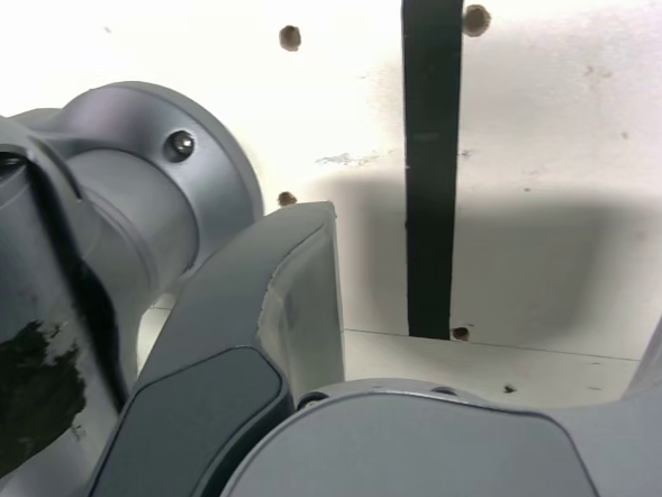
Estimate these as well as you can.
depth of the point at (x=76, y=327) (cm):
12.9
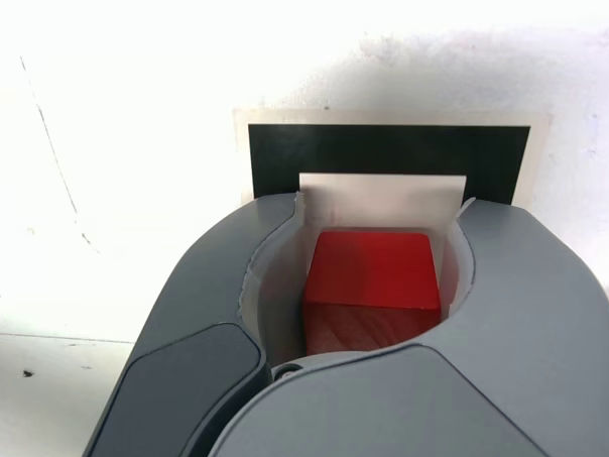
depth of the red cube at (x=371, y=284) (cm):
12.1
